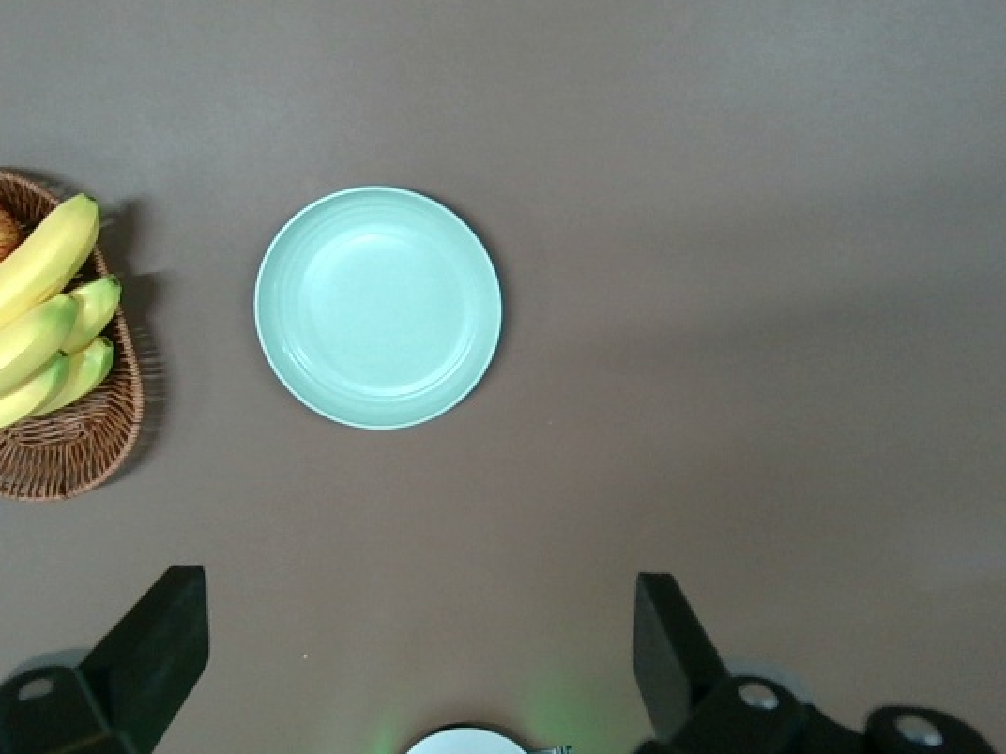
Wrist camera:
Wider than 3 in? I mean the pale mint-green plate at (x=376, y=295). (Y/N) Y.
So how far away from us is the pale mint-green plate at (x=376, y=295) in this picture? Around 600 mm.
